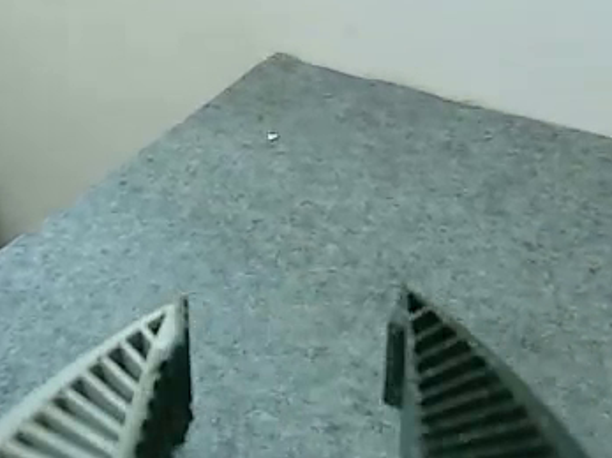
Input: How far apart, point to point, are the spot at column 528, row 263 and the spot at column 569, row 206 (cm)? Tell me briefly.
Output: Around 5.6 centimeters, point to point.
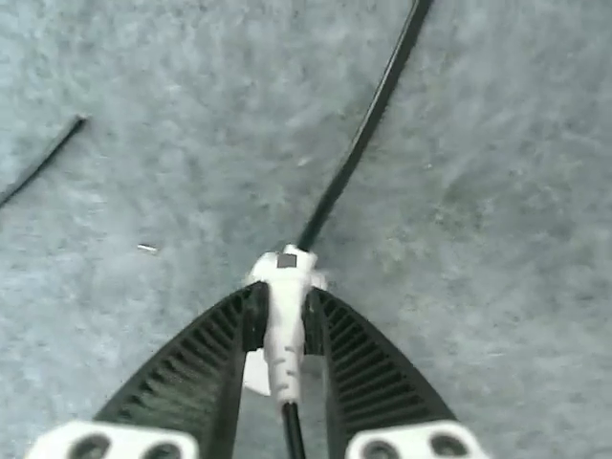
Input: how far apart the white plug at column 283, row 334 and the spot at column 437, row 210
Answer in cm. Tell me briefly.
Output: Around 7.3 centimeters, point to point.
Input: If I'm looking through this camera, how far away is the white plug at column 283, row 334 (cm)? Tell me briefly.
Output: Approximately 13.1 centimeters.
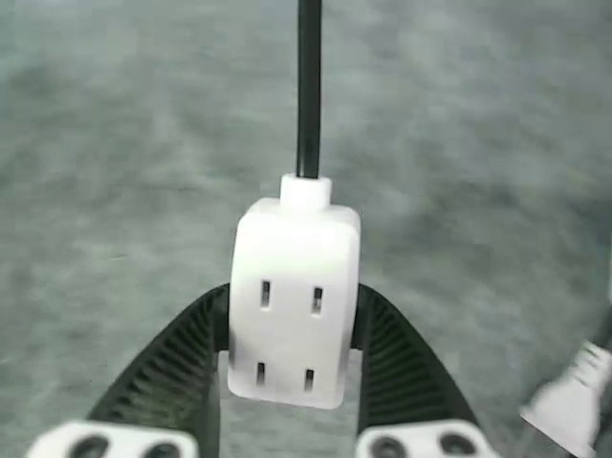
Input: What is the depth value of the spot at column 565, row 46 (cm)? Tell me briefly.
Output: The spot at column 565, row 46 sits about 14.6 centimeters away.
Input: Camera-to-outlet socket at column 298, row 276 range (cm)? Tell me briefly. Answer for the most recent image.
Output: It's about 10.2 centimeters away.
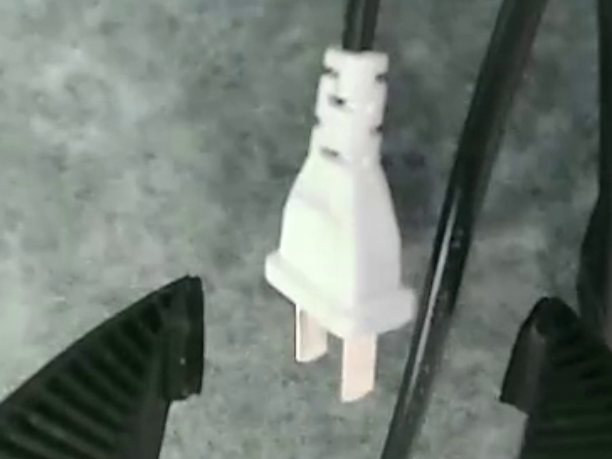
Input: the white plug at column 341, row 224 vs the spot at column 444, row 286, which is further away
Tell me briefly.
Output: It would be the spot at column 444, row 286.
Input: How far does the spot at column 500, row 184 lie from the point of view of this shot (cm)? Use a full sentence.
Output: The camera is 12.1 centimeters from the spot at column 500, row 184.
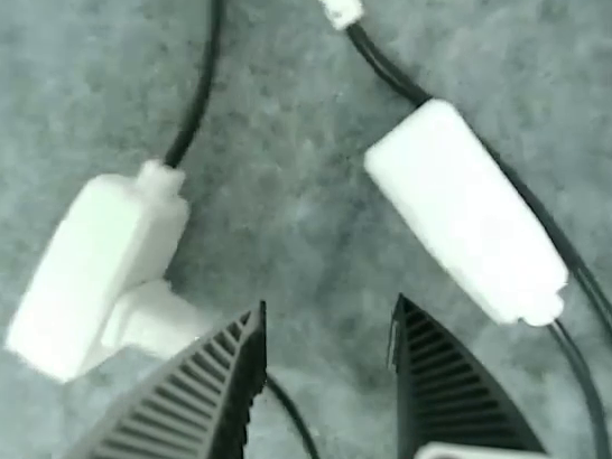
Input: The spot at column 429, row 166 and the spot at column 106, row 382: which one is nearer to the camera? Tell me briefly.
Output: The spot at column 429, row 166 is closest.
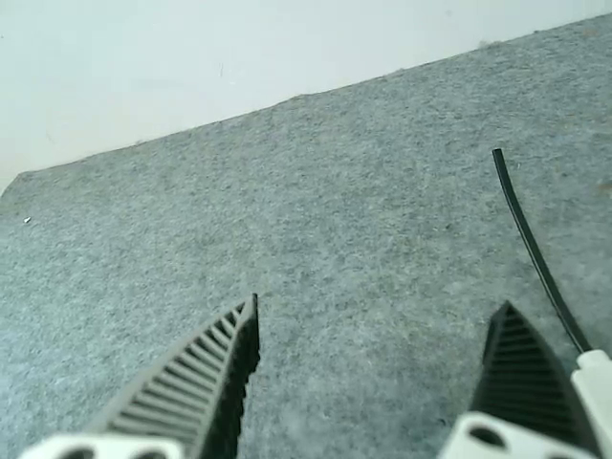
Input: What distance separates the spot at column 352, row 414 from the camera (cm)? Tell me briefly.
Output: 21.0 centimeters or so.
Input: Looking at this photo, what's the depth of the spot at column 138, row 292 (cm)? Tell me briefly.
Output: It's about 32.2 centimeters away.
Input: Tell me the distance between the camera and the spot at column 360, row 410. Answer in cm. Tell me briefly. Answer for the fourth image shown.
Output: 14.7 centimeters.
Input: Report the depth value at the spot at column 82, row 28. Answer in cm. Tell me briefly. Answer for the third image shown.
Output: I'd estimate 14.6 centimeters.
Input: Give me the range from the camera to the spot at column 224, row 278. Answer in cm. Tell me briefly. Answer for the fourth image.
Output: Close to 13.0 centimeters.
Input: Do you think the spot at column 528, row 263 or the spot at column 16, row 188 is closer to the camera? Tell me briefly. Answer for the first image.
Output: Should be the spot at column 528, row 263.
